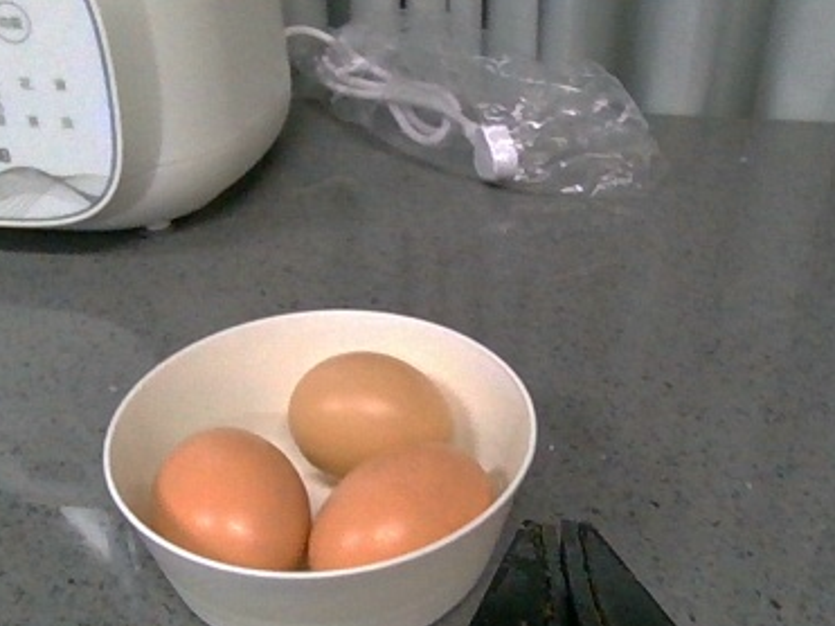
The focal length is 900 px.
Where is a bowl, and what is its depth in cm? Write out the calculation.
Pixel: (232, 379)
Opposite edges: (169, 578), (498, 358)
Size in pixels = √((498 − 169)² + (578 − 358)²) = 396 px
Real size ≈ 11.6 cm
Distance = focal length × real size ÷ size in pixels = 900 × 11.6 ÷ 396 = 26.4 cm
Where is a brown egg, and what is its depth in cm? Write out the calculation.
Pixel: (228, 494)
Opposite edges: (157, 484), (310, 509)
Size in pixels = √((310 − 157)² + (509 − 484)²) = 155 px
Real size ≈ 4.1 cm
Distance = focal length × real size ÷ size in pixels = 900 × 4.1 ÷ 155 = 23.8 cm
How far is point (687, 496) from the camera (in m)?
0.30
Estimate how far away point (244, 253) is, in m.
0.44
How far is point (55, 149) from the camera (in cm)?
39.1
